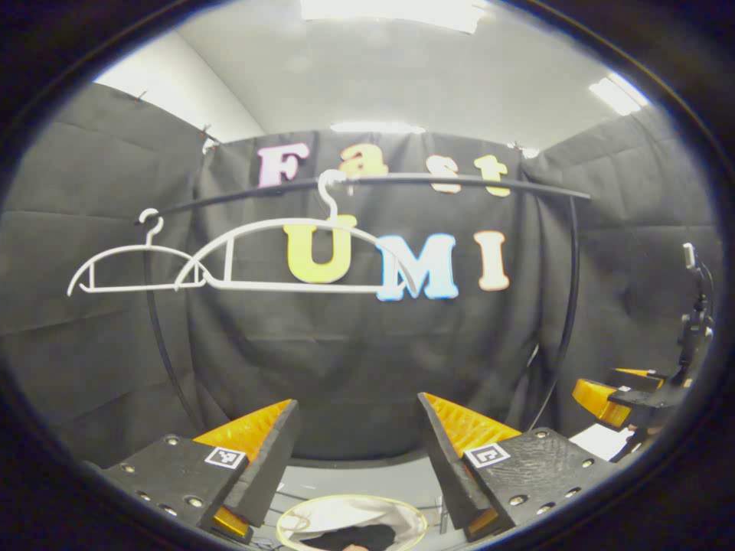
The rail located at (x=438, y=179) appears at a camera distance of 34.6 cm.
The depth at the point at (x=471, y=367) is 103.1 cm.
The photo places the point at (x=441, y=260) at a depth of 103.1 cm.
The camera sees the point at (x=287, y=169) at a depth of 112.0 cm.
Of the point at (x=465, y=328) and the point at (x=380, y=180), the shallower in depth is the point at (x=380, y=180).
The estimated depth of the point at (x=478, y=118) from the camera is 209.7 cm.
